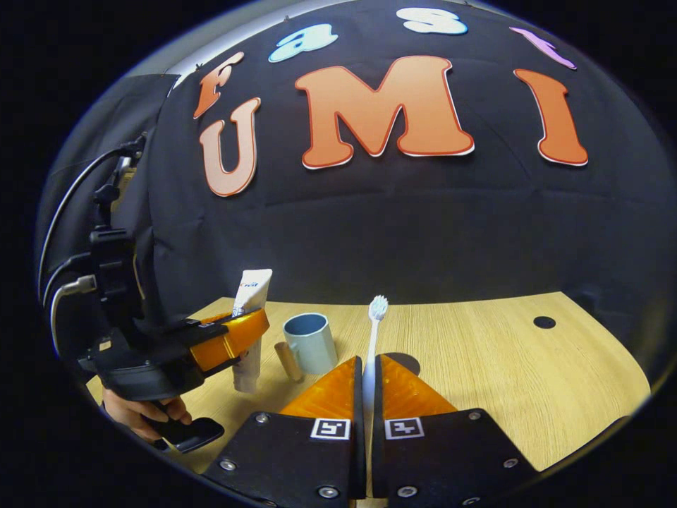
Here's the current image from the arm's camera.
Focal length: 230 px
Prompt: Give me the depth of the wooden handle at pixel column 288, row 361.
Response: Maybe 0.307 meters.

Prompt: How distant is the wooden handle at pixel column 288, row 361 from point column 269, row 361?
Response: roughly 0.112 meters

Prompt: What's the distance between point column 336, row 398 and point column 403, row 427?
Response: ~0.042 meters

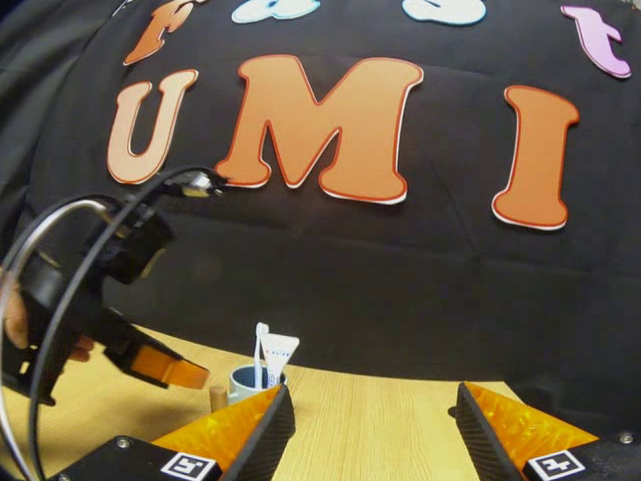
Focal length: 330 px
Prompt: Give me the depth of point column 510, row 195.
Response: Maybe 0.466 meters.

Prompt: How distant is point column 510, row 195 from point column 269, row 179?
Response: roughly 0.426 meters

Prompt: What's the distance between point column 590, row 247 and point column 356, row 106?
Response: ~0.529 meters

